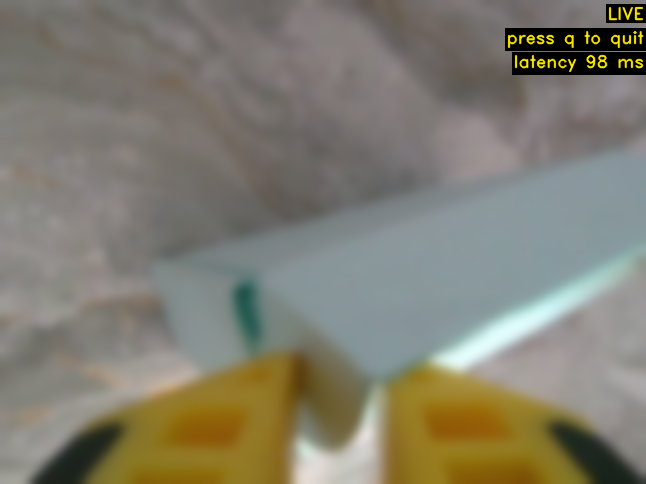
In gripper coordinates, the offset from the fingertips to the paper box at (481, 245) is 3 cm right, 2 cm up and 2 cm forward.
